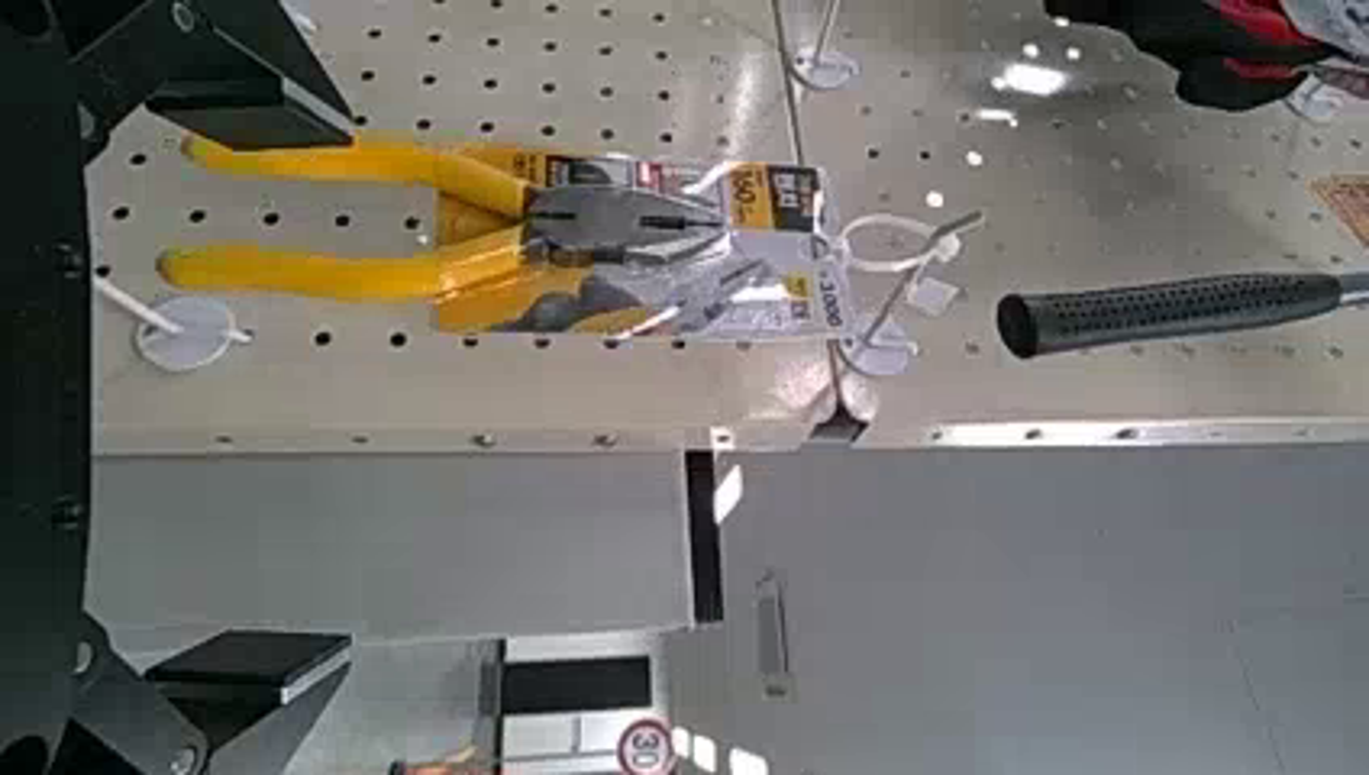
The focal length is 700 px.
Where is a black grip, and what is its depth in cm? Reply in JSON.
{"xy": [1157, 318], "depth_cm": 25.3}
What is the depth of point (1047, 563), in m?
1.036
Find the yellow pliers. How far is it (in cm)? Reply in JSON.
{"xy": [356, 279], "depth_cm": 19.4}
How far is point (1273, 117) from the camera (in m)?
0.428
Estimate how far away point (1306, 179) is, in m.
0.410
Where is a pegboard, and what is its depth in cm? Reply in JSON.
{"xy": [514, 389], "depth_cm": 28.5}
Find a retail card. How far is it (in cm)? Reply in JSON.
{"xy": [776, 208], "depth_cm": 24.4}
